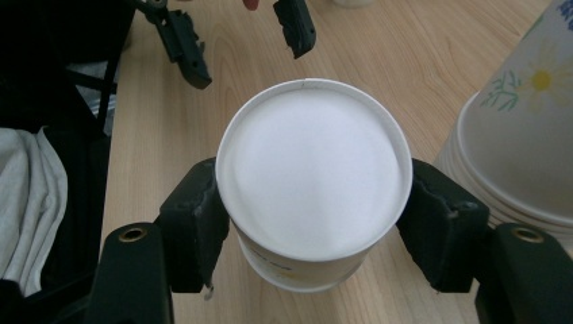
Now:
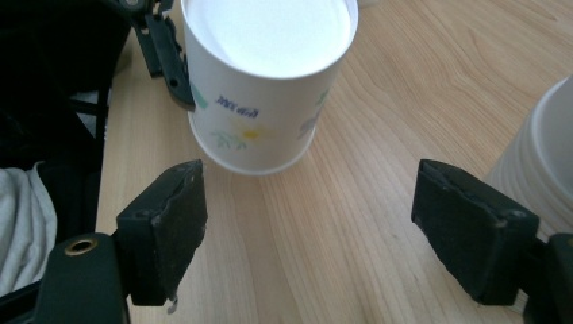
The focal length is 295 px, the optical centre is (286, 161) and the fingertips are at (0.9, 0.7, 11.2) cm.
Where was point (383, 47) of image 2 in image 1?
[371, 46]
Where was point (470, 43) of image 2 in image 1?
[446, 49]
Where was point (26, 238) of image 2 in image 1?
[43, 189]
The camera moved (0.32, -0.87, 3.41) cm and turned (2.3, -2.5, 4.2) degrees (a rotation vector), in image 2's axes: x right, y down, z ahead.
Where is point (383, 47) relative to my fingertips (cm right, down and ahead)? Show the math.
Same point in image 1: (371, 46)
Lens distortion: small
With the camera's turn undone = (371, 46) rotated by (-2.3, 2.5, -4.2) degrees = (375, 52)
Disparity in x = 375 - 383 = -8 px, too small to triangulate
Depth by eye ≈ 27.0 cm
Right of the camera = (x - centre x) · depth / focal length = (383 - 286) · 27.0 / 295 = 8.9 cm
Down from the camera = (y - centre y) · depth / focal length = (47 - 161) · 27.0 / 295 = -10.4 cm
From the fingertips = (right, down, depth) - fingertips = (8.9, -10.4, 27.0) - (0.9, 0.7, 11.2) = (8.0, -11.1, 15.8) cm
Is that point where the fingertips would close? no
